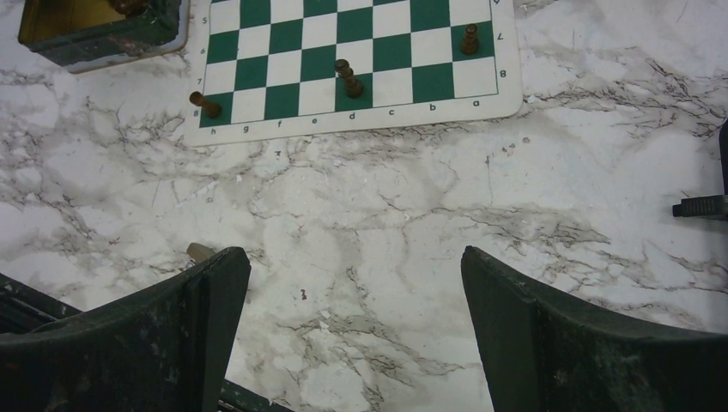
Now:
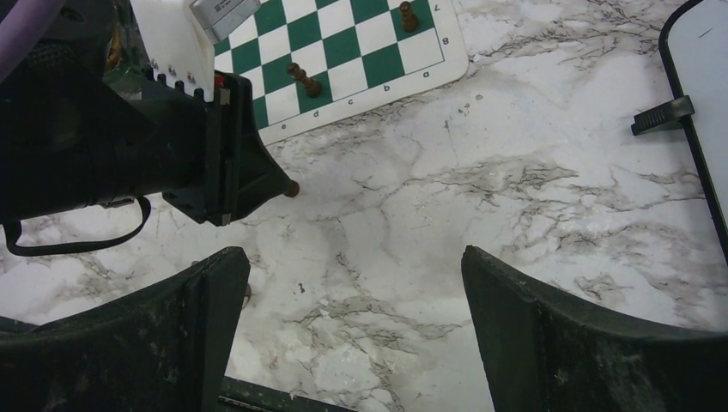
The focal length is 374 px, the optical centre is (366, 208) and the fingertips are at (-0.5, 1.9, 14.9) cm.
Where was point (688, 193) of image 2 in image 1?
[713, 285]
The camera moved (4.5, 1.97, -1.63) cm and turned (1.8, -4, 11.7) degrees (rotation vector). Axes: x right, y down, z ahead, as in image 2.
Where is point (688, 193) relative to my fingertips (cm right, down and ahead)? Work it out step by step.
Same point in image 1: (713, 285)
Lens distortion: small
Corrected for the turn = (713, 285) rotated by (-1.8, 4, -11.7) degrees = (777, 223)
Shift in x = 777 - 688 = 89 px
Pixels from centre = 777 - 366 = 411 px
Depth = (focal length * move right - pixels from centre * move ahead) / shift = (374 * 4.5 - 411 * (-1.63)) / 89 = (1683 - (-669.93)) / 89 = 2352.93 / 89 = 26.4 cm
Right of the camera ≈ 23.1 cm
Down from the camera ≈ -1.1 cm
From the fingertips = (right, down, depth) - fingertips = (23.1, -1.1, 26.4) - (-0.5, 1.9, 14.9) = (23.6, -3.0, 11.5) cm
Would the fingertips close on that exact spot? no
